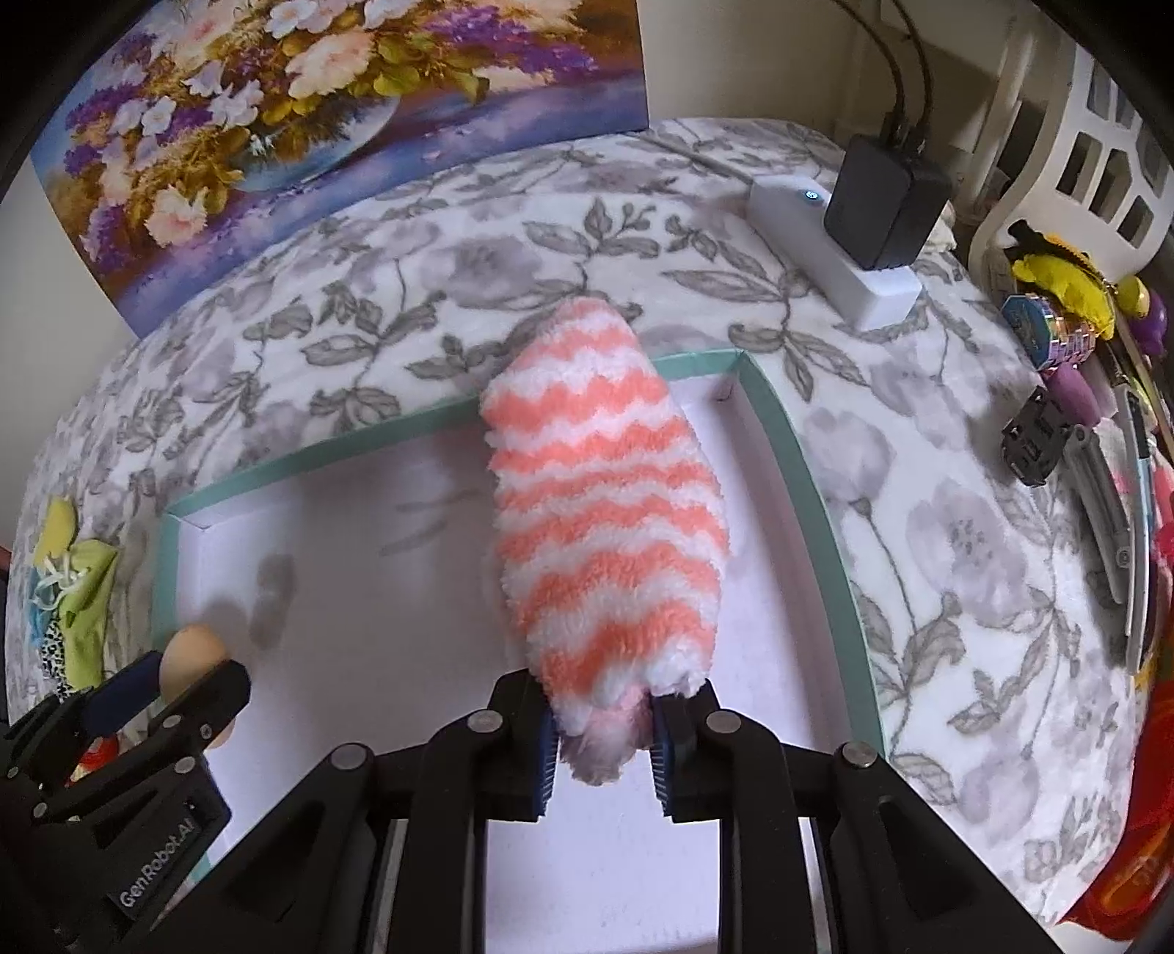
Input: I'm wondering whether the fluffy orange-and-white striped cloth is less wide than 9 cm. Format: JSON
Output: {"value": true}
